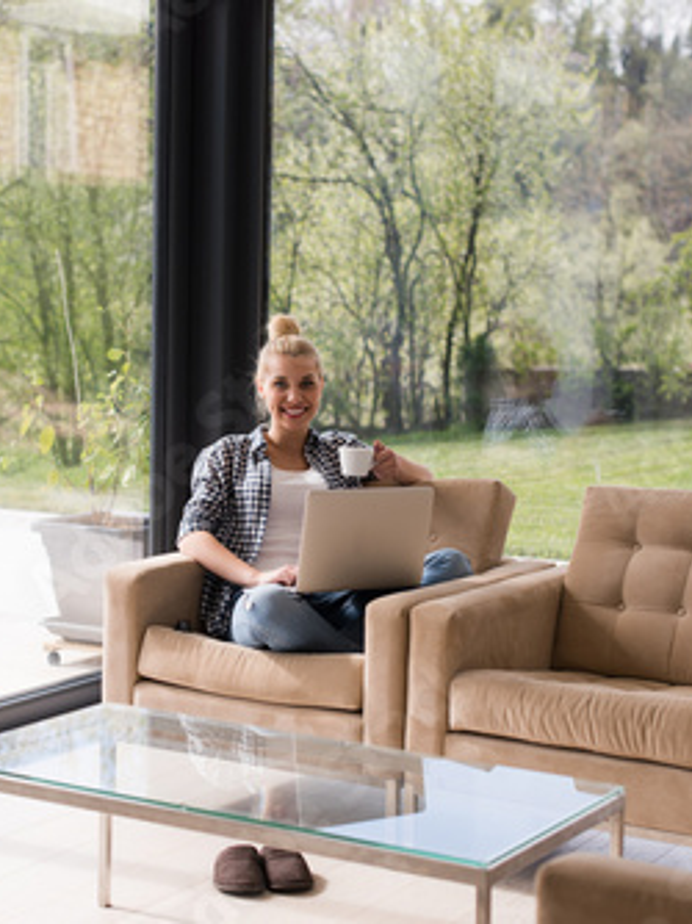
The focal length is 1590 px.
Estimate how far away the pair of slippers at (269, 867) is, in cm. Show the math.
Opposite edges: (212, 875), (313, 876)
Actual size ≈ 21.9 cm
Apparent size = √((313 − 212)² + (876 − 875)²) = 101 px
Distance = focal length × actual size / apparent size = 1590 × 21.9 / 101 = 344.8 cm
